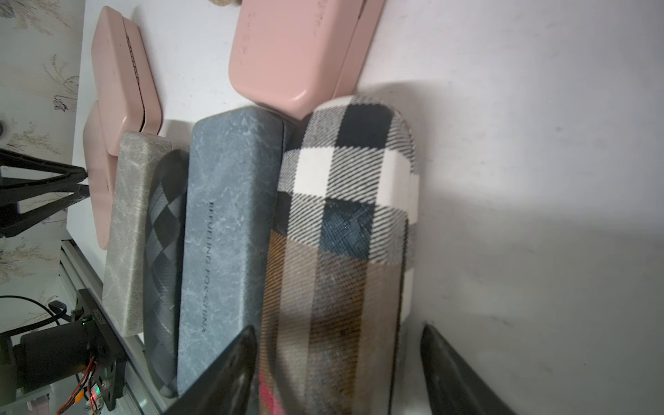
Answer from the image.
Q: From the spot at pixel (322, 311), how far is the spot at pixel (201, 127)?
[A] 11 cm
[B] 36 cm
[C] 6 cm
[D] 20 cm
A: A
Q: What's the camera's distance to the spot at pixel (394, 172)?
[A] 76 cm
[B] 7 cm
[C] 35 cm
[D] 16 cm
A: B
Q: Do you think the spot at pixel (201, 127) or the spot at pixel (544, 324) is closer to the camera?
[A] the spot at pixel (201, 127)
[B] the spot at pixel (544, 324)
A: B
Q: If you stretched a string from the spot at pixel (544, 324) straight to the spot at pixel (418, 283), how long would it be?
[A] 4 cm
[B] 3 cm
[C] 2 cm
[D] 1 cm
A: A
